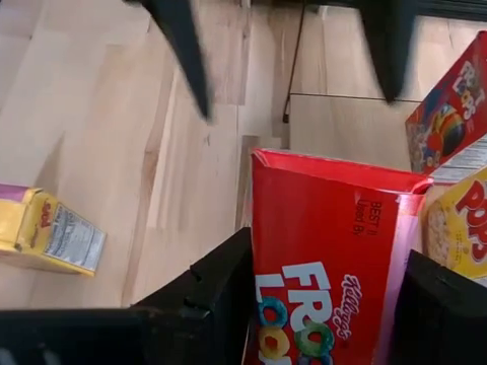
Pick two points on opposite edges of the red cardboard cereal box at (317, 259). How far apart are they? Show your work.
Real size ~ 3.3 cm
Endpoints: (254, 257), (405, 262)
Size in the image = sqrt((405 - 254)**2 + (262 - 257)**2) = 151 px
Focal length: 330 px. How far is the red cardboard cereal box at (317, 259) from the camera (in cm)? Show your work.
Distance = focal length * real size / size in the image = 330 * 3.3 / 151 = 7.2 cm
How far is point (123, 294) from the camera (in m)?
0.302
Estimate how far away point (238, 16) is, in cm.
44.2
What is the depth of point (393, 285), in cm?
6.9
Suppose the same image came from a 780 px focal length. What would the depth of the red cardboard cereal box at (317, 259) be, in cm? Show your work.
Distance = focal length * real size / size in the image = 780 * 3.3 / 151 = 17.0 cm
